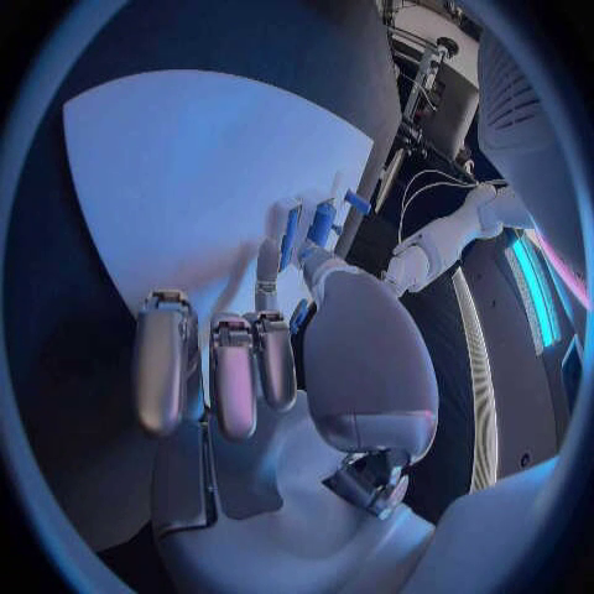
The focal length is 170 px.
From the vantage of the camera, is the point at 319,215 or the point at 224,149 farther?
the point at 319,215

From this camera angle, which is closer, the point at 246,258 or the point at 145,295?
the point at 145,295

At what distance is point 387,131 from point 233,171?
19.88 inches

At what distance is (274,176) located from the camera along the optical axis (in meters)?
0.106

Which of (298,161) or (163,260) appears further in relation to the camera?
(298,161)

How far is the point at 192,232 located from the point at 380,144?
0.469 m

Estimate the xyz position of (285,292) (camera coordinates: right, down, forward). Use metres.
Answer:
(-0.010, -0.004, 0.245)

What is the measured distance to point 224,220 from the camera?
90 mm

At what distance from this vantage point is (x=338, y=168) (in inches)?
7.29

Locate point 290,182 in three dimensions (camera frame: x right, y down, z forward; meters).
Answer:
(-0.002, -0.074, 0.123)

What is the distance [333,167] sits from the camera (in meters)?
0.172

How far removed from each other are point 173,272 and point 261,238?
7.3 centimetres

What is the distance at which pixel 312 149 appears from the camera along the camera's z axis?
0.124m

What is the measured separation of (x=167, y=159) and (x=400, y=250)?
1.441ft

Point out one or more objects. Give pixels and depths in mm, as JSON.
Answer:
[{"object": "larger blue block", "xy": [290, 230], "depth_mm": 138}]

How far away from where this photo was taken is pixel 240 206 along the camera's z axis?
9.5cm

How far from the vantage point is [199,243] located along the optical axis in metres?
0.082

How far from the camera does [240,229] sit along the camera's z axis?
10.5 cm
